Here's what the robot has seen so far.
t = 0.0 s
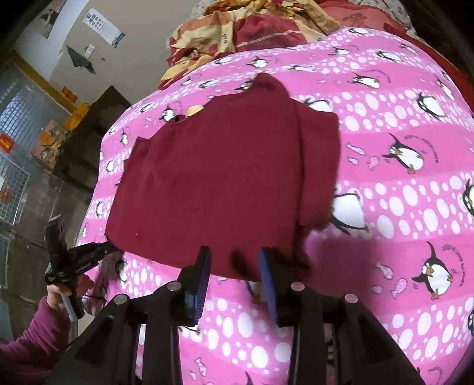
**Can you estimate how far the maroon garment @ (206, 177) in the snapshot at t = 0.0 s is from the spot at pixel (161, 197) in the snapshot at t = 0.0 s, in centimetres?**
8.4

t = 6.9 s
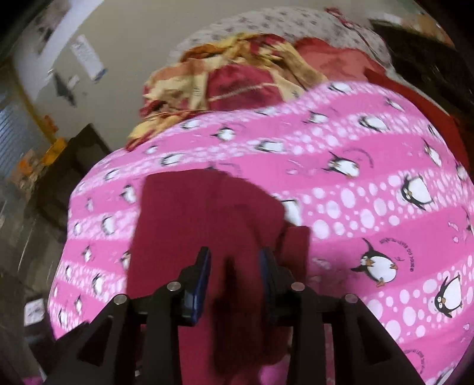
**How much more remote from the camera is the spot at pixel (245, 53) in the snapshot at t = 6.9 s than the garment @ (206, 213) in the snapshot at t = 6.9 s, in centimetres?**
33.0

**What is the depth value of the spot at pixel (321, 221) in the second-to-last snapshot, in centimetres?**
15.7

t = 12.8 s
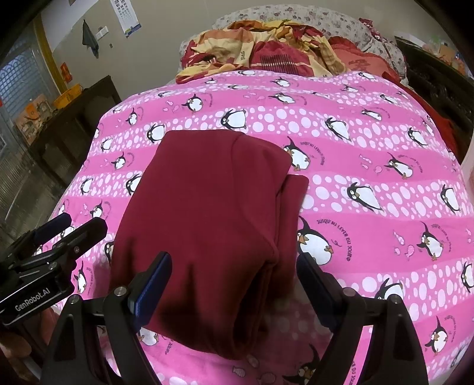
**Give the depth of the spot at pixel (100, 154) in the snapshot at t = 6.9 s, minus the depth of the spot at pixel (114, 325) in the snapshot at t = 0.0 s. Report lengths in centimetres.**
146.8

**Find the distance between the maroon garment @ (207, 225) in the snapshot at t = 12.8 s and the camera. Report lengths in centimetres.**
15.6

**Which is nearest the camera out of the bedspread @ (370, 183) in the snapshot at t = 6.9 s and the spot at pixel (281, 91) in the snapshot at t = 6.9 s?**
bedspread @ (370, 183) in the snapshot at t = 6.9 s

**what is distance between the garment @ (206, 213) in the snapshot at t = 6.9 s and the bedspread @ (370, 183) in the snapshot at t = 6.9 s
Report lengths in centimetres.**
20.1

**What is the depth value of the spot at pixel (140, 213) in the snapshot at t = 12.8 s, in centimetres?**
18.2

